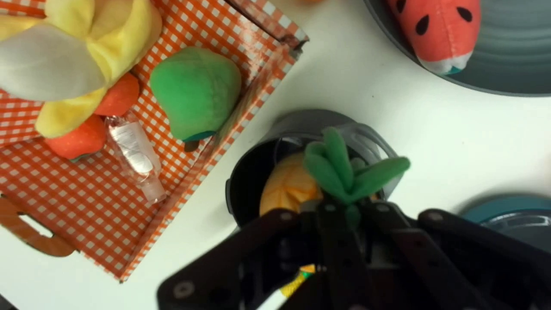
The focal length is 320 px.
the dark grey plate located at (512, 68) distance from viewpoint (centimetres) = 22.0
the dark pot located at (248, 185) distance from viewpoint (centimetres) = 25.7
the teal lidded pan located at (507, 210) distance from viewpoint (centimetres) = 25.5
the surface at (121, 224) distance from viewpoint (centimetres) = 30.7
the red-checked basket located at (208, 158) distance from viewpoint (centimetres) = 21.9
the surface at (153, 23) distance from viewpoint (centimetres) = 22.9
